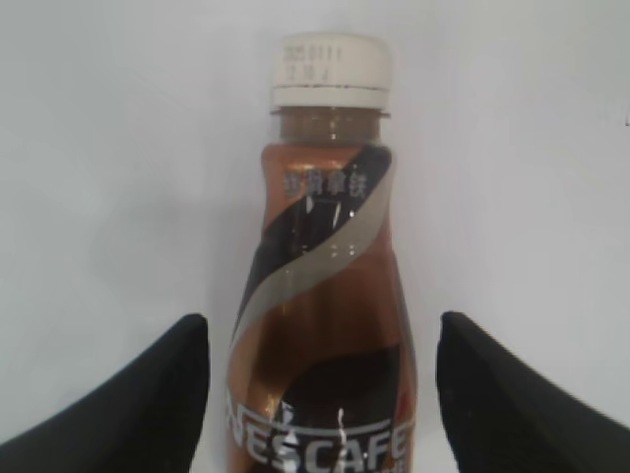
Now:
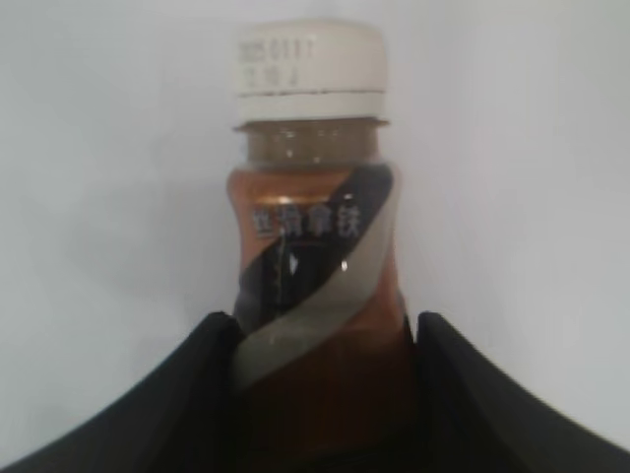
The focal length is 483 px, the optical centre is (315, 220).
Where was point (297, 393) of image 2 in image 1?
[318, 317]
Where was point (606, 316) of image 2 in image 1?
[565, 281]
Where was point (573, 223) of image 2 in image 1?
[535, 201]
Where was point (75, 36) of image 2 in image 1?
[132, 43]
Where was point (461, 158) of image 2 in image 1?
[443, 146]
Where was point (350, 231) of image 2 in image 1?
[358, 193]
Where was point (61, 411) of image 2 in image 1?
[110, 357]
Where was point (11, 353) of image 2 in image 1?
[69, 306]
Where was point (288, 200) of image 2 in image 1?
[312, 167]
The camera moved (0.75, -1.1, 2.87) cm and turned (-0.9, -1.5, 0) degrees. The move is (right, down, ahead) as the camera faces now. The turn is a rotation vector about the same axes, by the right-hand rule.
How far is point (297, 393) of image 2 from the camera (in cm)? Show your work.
In image 1: (318, 317)
Lens distortion: small
Corrected for the turn = (318, 317) rotated by (0.9, 1.5, 0) degrees = (331, 309)
Parallax in y = 309 - 393 = -84 px
Pixels from centre = 309 - 220 = 89 px
Depth = (focal length * move down - pixels from centre * move ahead) / parallax = (483 * (-1.1) - 89 * 2.87) / (-84) = (-531.3 - 255.43) / (-84) = -786.73 / (-84) = 9.4 cm
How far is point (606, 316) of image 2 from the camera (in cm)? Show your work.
In image 1: (565, 281)
Lens distortion: small
Corrected for the turn = (565, 281) rotated by (0.9, 1.5, 0) degrees = (581, 274)
Parallax in y = 274 - 316 = -42 px
Pixels from centre = 274 - 220 = 54 px
Depth = (focal length * move down - pixels from centre * move ahead) / parallax = (483 * (-1.1) - 54 * 2.87) / (-42) = (-531.3 - 154.98) / (-42) = -686.28 / (-42) = 16.3 cm
